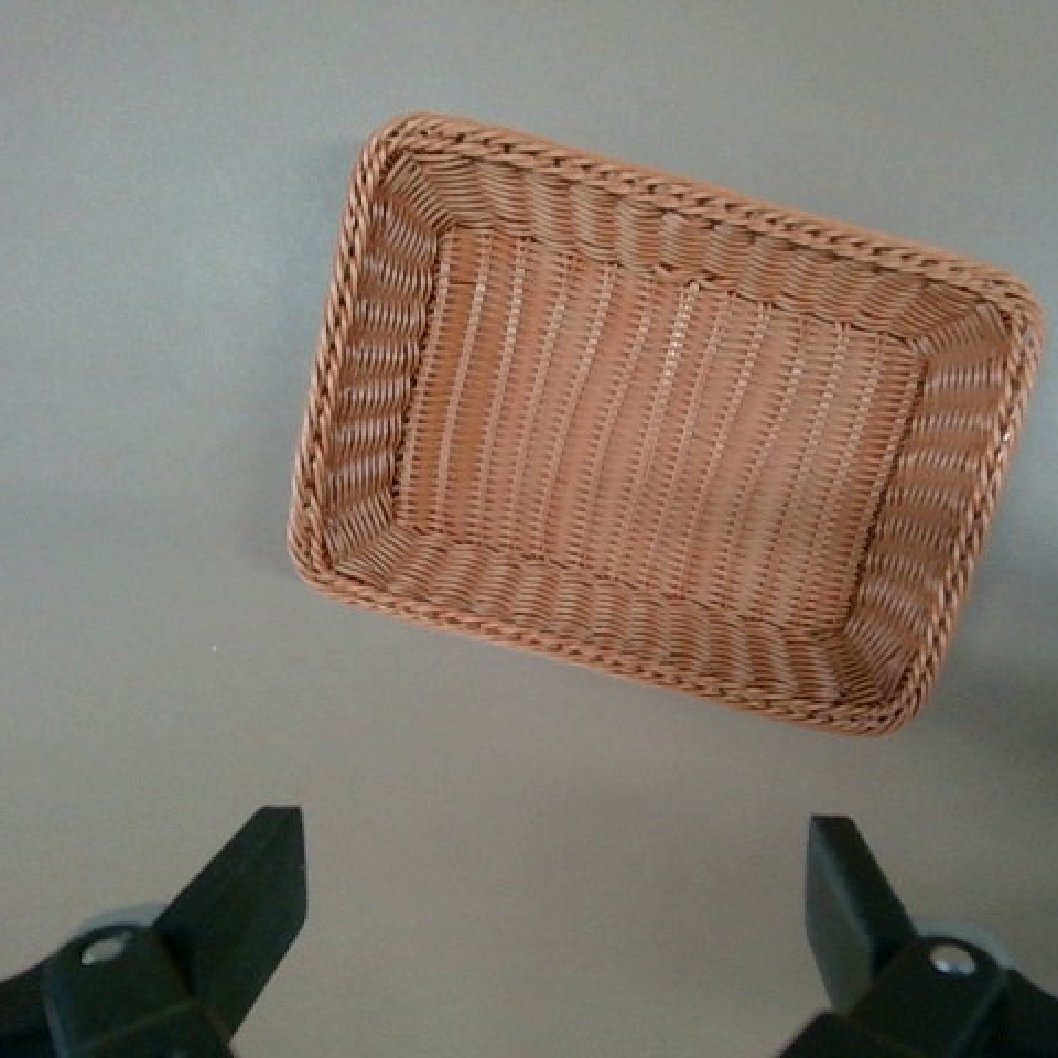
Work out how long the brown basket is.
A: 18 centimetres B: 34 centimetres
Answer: B: 34 centimetres
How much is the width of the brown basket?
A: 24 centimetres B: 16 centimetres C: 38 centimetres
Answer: A: 24 centimetres
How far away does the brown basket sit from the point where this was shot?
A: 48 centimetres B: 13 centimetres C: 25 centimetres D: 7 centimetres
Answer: A: 48 centimetres
